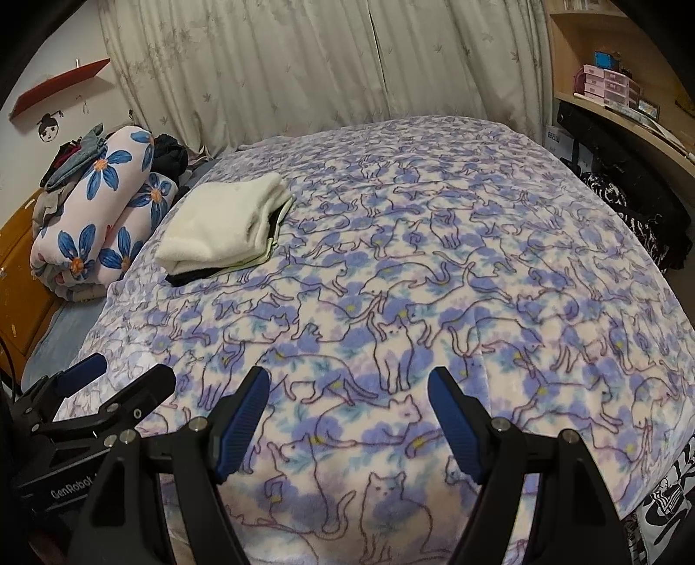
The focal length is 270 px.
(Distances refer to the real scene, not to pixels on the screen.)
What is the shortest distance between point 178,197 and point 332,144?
27.79 inches

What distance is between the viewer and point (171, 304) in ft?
1.543

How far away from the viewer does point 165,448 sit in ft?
0.222

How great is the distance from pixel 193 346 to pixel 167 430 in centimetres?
15.3

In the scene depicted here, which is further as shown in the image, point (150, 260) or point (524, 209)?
point (150, 260)

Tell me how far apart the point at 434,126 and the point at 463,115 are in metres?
0.402

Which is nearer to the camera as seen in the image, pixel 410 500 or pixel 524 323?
pixel 410 500

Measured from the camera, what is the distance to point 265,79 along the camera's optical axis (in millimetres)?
992

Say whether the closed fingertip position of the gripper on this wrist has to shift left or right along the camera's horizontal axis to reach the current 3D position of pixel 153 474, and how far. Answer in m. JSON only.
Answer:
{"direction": "left", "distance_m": 0.077}

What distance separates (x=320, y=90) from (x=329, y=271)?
3.939 ft

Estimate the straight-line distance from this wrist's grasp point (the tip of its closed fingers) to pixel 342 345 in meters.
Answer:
0.214

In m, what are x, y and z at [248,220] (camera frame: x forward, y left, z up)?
(0.467, 0.191, 0.151)

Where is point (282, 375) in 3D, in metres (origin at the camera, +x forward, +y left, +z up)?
(0.323, 0.084, -0.097)

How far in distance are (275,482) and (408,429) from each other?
14.8cm

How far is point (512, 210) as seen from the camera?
0.471m

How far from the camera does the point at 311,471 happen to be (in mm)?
225

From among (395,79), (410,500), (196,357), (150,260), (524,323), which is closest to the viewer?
(410,500)

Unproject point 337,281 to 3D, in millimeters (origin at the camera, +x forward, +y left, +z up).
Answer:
(429, 17, 29)

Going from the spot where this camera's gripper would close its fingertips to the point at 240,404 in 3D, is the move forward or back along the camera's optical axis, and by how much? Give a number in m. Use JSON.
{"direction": "back", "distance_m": 0.037}

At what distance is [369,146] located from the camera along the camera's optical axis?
0.818m

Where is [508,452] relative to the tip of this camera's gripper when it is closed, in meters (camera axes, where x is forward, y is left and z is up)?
(-0.066, -0.050, -0.013)

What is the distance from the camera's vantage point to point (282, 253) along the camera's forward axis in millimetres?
514

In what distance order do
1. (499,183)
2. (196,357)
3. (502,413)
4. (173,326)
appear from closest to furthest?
(502,413)
(196,357)
(173,326)
(499,183)

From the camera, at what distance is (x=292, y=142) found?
3.552 ft

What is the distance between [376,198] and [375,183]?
92mm

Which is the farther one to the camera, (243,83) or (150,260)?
(243,83)

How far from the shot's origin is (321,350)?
341 mm
